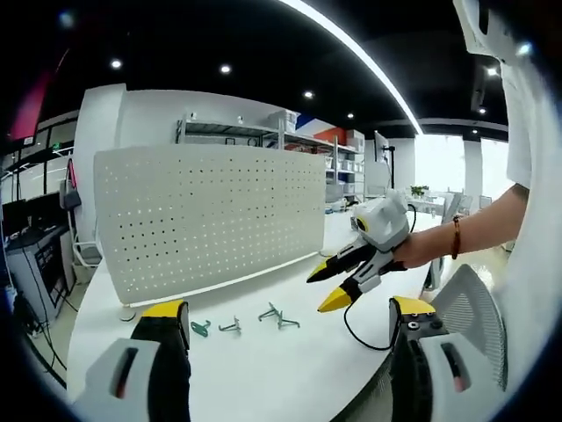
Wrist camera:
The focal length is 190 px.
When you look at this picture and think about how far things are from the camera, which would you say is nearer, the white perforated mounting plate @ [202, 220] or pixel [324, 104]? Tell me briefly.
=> Should be the white perforated mounting plate @ [202, 220].
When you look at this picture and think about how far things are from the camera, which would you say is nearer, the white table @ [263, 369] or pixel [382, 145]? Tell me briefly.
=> Should be the white table @ [263, 369].
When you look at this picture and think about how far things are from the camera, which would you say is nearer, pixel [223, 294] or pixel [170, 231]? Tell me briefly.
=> Should be pixel [170, 231].
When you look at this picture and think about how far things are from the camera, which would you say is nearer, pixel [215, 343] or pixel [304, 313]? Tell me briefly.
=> Should be pixel [215, 343].
